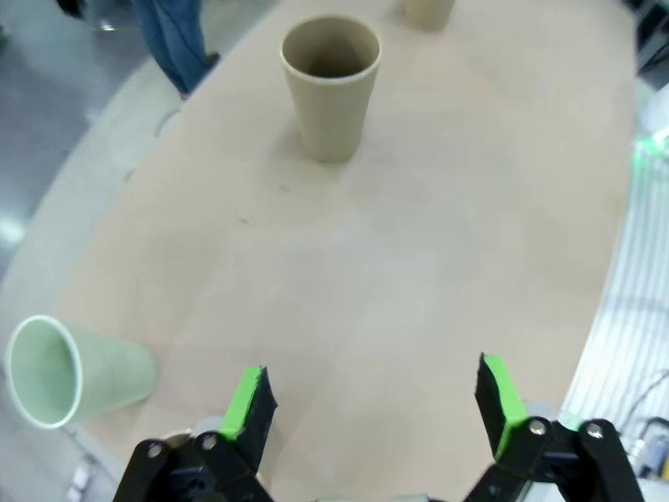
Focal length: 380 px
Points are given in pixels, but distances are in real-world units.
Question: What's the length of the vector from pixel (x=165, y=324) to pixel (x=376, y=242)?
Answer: The direct distance between pixel (x=165, y=324) and pixel (x=376, y=242) works out to 253 millimetres.

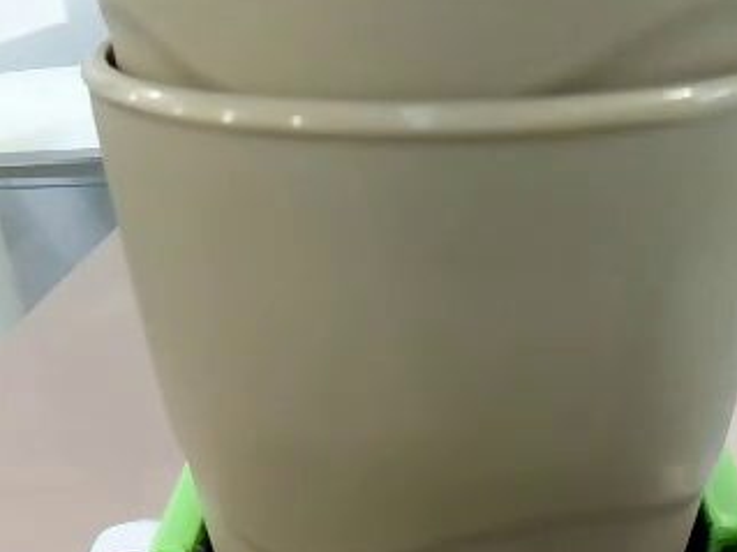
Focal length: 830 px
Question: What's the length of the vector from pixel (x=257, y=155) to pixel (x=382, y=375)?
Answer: The direct distance between pixel (x=257, y=155) and pixel (x=382, y=375) works out to 22 millimetres.

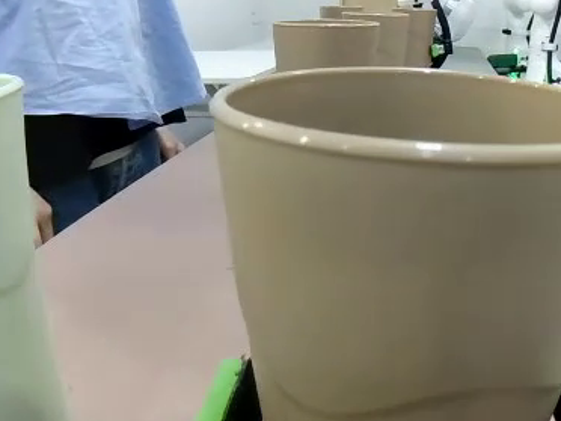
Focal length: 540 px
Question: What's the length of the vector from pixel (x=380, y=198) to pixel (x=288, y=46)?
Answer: The direct distance between pixel (x=380, y=198) and pixel (x=288, y=46) works out to 364 millimetres.

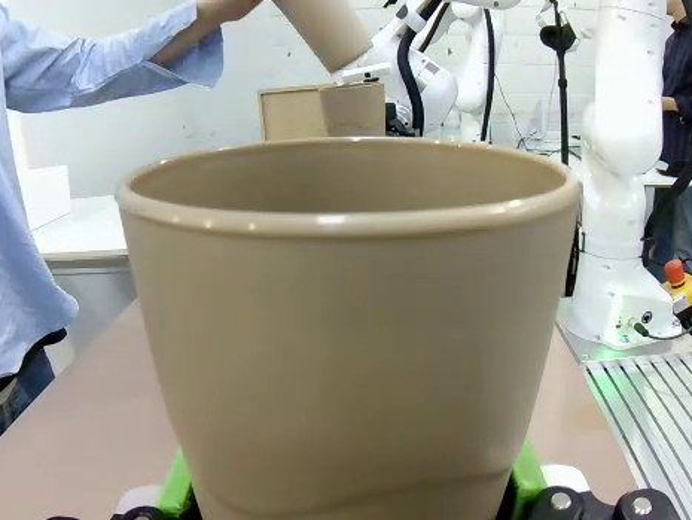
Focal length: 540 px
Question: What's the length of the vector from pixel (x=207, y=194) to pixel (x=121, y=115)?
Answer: The direct distance between pixel (x=207, y=194) and pixel (x=121, y=115) works out to 2689 millimetres.

